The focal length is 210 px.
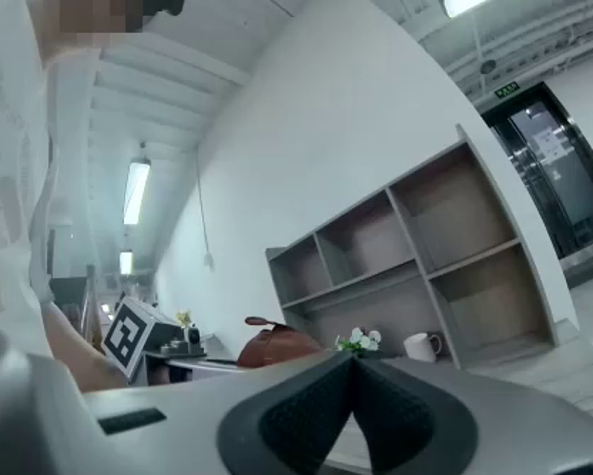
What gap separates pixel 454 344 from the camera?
0.421 m

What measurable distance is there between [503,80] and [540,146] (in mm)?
1036

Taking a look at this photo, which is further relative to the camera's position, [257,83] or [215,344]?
[215,344]

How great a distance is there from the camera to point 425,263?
20.25 inches

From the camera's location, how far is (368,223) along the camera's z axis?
2.471ft

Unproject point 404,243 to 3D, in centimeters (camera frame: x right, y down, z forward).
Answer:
(35.5, 1.9, 64.9)

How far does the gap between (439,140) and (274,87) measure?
114.0cm

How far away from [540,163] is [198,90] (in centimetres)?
404.0

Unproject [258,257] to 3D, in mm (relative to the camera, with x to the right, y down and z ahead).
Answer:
(-226, 118, 1304)

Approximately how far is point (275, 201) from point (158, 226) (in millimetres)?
2929

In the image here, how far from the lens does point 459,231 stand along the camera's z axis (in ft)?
1.684

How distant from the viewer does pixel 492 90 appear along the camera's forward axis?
5.561 ft

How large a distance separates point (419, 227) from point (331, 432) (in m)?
0.661

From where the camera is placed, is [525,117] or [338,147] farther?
[525,117]

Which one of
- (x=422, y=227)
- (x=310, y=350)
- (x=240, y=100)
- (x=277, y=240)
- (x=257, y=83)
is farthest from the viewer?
(x=240, y=100)

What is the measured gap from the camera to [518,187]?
388 mm

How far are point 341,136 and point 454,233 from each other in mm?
612

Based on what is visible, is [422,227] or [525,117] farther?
[525,117]

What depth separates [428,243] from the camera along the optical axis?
586 mm

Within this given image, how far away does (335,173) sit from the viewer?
2.890 feet

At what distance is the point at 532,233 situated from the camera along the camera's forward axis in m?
0.360

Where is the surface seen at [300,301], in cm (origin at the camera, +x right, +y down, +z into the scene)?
(0.9, 25.4, 84.2)

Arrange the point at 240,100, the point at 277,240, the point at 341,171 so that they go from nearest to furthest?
the point at 341,171, the point at 277,240, the point at 240,100
